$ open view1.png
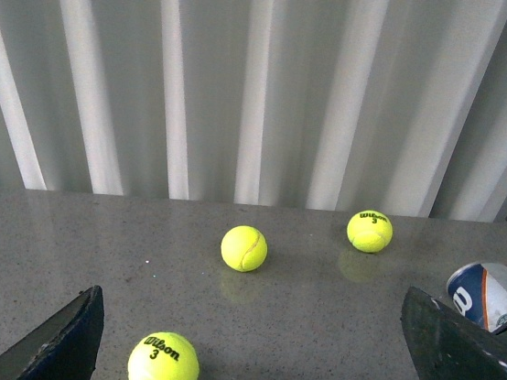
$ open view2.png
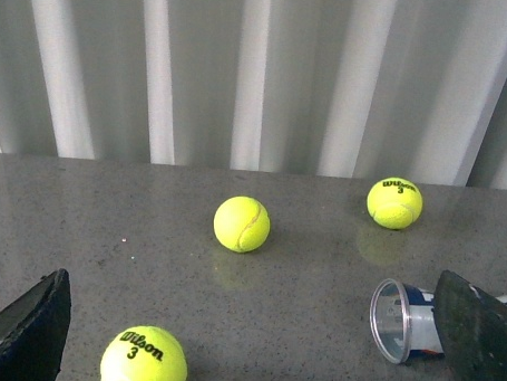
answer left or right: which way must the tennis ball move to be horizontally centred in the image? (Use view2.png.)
Right.
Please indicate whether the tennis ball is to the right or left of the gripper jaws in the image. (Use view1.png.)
Left.
